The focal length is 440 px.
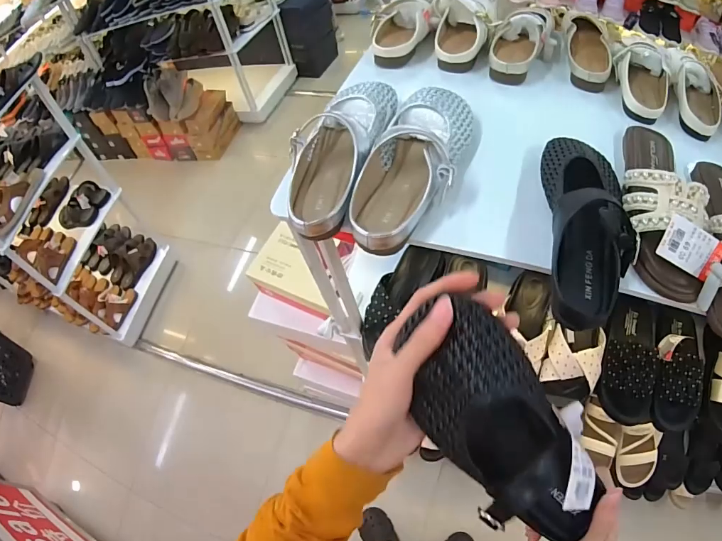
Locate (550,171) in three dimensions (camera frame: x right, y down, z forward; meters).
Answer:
(0.188, -0.105, 0.407)

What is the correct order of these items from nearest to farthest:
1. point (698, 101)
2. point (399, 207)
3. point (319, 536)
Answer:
point (319, 536)
point (399, 207)
point (698, 101)

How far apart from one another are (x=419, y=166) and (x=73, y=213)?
5.362 ft

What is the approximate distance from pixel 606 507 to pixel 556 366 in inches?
14.17

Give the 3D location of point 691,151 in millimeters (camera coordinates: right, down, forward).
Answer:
(434, -181, 452)

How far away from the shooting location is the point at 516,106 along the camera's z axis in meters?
0.510

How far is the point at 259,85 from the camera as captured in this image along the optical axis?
7.818ft

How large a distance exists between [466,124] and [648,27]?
1.439 m

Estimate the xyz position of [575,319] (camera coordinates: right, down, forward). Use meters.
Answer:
(0.178, 0.038, 0.334)

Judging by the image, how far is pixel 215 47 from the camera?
2079 millimetres

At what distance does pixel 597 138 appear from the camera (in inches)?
18.56

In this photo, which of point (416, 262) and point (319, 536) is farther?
point (416, 262)

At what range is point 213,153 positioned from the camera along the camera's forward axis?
234.3cm

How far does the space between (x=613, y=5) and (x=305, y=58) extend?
80.62 inches

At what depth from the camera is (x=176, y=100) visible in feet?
6.862

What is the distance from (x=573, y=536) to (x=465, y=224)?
0.306 meters

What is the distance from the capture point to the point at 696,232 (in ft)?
1.064

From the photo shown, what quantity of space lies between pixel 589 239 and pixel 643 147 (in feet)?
0.599

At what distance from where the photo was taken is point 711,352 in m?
0.579

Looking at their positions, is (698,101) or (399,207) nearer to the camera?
(399,207)

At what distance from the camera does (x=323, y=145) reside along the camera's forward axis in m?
0.501

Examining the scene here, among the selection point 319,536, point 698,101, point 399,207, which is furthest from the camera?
point 698,101
